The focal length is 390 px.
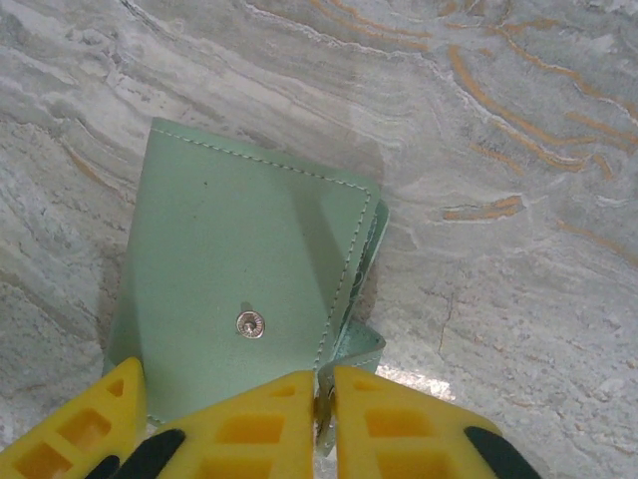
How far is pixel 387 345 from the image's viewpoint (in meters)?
0.13

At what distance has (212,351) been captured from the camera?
0.393 feet

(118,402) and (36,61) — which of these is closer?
(118,402)

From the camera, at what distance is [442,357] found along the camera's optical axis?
0.13 m

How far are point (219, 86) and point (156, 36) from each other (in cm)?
2.7

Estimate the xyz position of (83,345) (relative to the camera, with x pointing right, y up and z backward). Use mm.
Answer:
(-93, -42, -152)

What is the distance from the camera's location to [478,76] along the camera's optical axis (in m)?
0.12

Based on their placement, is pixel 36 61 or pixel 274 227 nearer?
pixel 274 227

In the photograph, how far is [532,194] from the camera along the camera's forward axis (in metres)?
0.12

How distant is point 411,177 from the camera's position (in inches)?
4.84

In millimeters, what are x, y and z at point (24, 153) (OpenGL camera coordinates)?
(-109, 32, -142)

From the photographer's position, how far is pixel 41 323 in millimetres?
153

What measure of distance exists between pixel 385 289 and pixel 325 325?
29mm

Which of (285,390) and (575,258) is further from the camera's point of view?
(575,258)

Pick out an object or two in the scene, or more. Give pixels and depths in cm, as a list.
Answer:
- flat card holder (239, 269): 11.5 cm

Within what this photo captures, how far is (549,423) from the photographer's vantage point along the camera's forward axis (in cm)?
12.8

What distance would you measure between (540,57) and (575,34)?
0.01m

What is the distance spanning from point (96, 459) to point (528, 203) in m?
0.14
